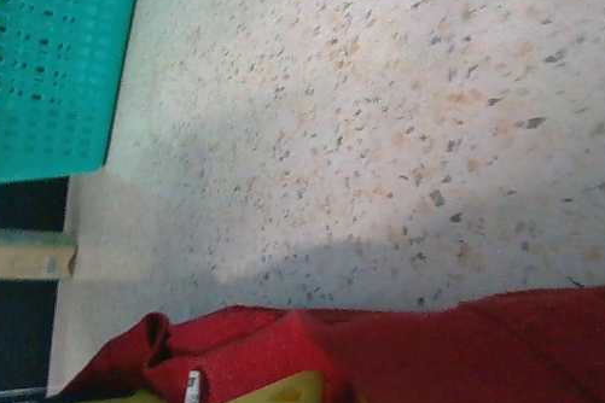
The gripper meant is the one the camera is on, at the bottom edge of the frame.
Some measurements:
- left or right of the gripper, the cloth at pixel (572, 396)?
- Right.
